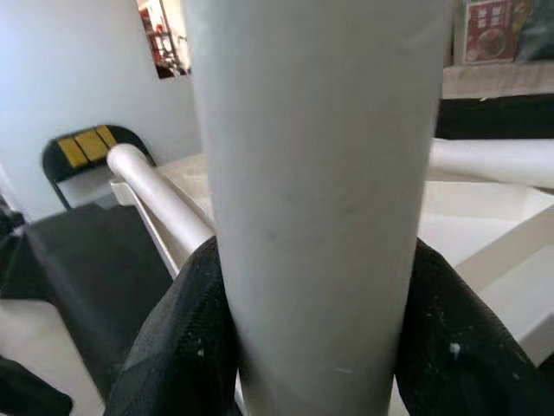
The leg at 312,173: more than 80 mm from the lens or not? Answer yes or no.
No.

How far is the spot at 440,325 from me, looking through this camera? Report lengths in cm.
~5.8 cm.

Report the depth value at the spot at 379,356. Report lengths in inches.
~2.5 in.

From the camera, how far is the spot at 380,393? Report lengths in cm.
~6.9 cm.

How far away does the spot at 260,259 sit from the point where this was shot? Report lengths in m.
~0.055 m.

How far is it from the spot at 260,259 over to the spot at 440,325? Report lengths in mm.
~32 mm.

